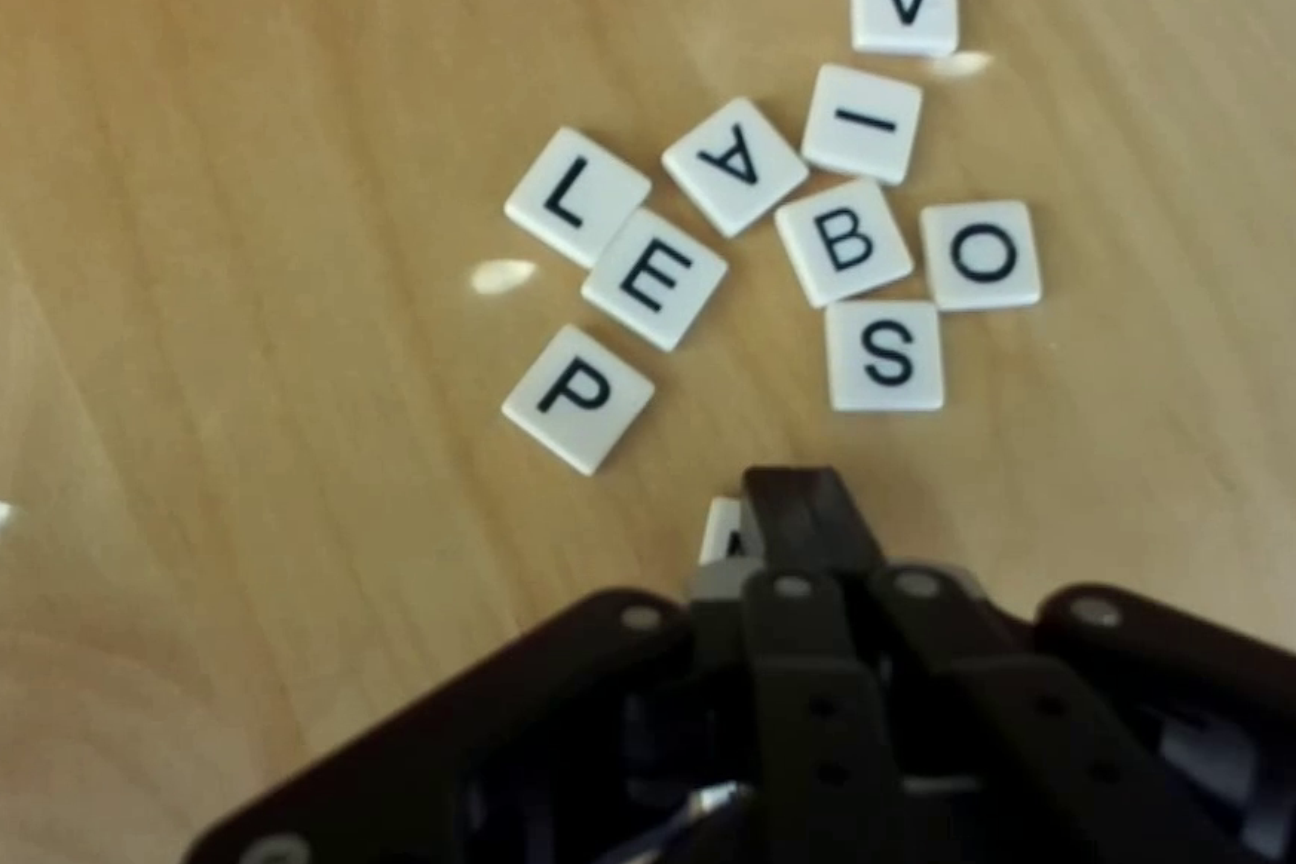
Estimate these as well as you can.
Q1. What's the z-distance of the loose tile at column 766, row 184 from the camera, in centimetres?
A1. The loose tile at column 766, row 184 sits about 18.7 centimetres away.

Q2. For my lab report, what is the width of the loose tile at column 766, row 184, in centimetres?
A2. The loose tile at column 766, row 184: about 2.0 centimetres.

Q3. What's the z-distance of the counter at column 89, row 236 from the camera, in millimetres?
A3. 184 millimetres or so.

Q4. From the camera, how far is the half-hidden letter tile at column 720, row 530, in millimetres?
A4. It's about 179 millimetres away.

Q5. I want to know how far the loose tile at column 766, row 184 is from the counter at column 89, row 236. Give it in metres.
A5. approx 0.115 metres

